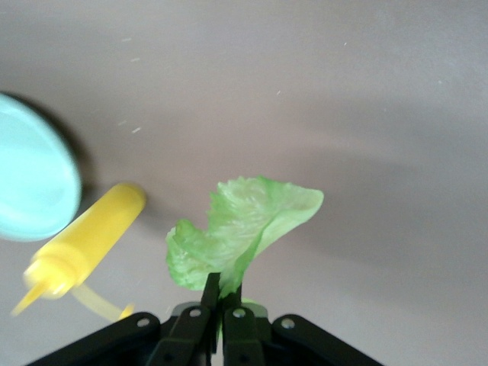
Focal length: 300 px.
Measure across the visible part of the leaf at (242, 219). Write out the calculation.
Actual span ≈ 7.6 cm
Edges: (177, 284), (282, 182)
Span in pixels = √((282 − 177)² + (284 − 182)²) = 146 px
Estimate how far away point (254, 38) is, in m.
0.297
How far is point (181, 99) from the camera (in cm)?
33.1
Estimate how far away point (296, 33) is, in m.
0.291
